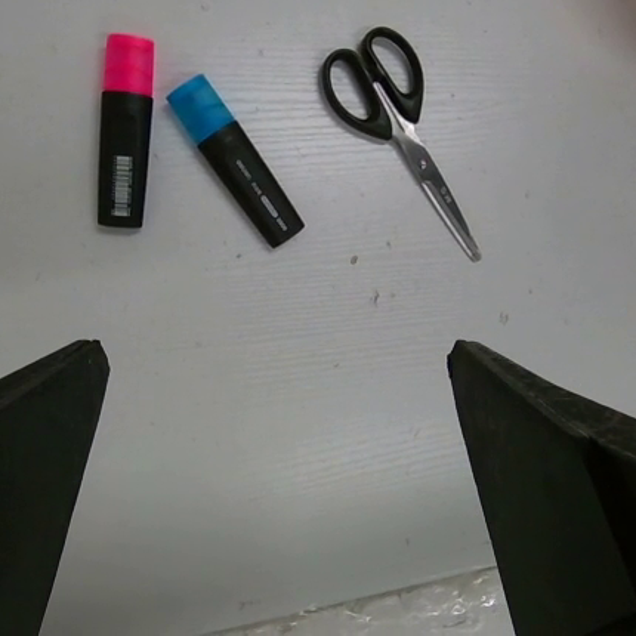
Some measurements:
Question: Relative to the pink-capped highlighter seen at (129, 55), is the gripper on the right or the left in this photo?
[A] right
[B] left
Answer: [A] right

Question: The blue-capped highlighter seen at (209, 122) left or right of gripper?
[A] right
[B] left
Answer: [B] left

